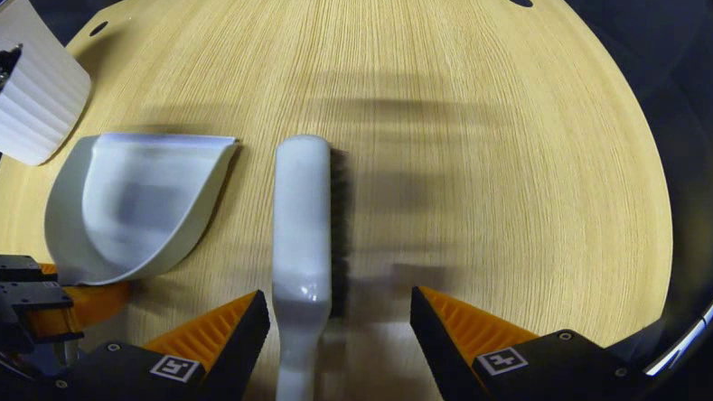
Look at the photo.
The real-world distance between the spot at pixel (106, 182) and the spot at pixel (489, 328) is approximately 30.7 cm.
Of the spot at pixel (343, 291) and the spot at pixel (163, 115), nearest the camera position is the spot at pixel (343, 291).
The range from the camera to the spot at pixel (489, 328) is 9.7 cm.
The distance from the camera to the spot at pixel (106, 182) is 19.3 cm.
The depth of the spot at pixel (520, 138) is 20.2 cm.
